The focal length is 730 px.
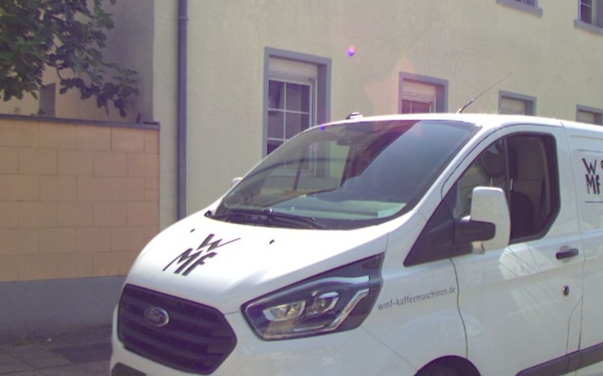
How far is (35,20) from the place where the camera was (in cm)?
702

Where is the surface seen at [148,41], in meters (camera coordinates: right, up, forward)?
(-1.64, 1.51, 7.83)

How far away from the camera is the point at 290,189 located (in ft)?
15.3

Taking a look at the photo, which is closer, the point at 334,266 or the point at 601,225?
the point at 334,266

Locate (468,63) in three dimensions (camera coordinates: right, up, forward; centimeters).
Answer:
(258, 185, 1127)

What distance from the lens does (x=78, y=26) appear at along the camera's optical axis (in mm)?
7499

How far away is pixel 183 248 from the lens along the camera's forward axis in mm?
3824

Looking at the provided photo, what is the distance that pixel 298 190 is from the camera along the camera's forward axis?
4541 millimetres

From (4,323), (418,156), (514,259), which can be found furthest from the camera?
(4,323)

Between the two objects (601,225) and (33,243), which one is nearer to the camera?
(601,225)

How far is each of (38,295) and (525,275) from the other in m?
4.88

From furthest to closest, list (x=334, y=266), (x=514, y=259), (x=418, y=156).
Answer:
(x=418, y=156)
(x=514, y=259)
(x=334, y=266)

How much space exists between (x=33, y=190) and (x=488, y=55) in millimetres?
7554

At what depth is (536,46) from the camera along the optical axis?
1253 centimetres

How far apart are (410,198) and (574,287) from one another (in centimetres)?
131

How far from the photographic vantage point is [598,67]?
548 inches

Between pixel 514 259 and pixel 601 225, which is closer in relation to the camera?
pixel 514 259

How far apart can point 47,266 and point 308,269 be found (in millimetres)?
4589

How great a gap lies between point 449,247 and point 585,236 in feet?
3.99

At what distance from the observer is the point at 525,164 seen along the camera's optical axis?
4686 millimetres

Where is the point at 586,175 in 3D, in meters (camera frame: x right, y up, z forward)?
(1.72, 0.07, 4.41)

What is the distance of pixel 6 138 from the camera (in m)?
6.80

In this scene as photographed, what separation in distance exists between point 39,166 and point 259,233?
4107 mm
